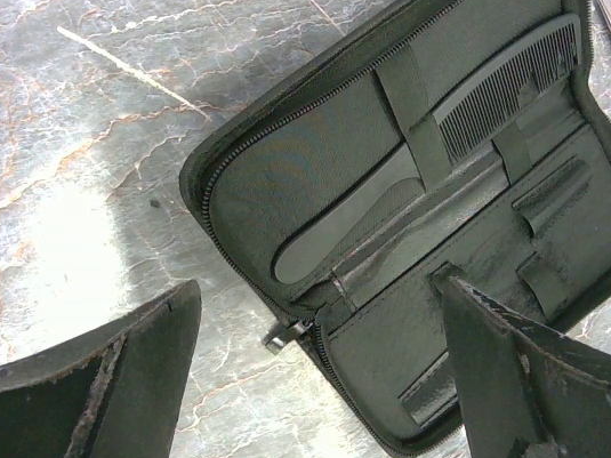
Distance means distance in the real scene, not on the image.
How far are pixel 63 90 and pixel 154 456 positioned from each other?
0.15 meters

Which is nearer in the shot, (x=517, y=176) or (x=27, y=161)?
(x=27, y=161)

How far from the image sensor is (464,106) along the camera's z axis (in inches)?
8.69

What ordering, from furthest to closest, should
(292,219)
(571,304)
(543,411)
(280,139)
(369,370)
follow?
1. (571,304)
2. (369,370)
3. (292,219)
4. (280,139)
5. (543,411)

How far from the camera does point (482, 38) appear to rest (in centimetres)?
21.2

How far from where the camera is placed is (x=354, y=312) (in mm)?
234

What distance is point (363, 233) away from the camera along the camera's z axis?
0.22 m

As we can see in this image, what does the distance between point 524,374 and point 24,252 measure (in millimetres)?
198

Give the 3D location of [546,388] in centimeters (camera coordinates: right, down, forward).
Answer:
(4.3, 2.9, 7.7)

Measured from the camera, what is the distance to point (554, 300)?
0.844ft

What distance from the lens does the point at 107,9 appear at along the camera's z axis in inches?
7.63

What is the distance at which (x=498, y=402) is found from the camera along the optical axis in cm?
9.9

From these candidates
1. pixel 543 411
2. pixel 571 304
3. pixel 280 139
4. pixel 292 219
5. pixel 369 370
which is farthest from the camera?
pixel 571 304

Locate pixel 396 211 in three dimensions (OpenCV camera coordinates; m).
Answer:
(0.047, -0.009, 0.229)

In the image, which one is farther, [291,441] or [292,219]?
[291,441]

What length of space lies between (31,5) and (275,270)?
147 mm

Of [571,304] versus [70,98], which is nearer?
[70,98]

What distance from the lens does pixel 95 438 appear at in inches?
3.34

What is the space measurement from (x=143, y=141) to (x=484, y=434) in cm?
17.6

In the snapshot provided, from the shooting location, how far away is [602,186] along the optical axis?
0.861ft

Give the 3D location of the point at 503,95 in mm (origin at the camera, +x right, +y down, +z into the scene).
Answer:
(103, -70, 228)

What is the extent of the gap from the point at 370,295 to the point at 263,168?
0.10m

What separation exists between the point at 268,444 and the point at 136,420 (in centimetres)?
15.6
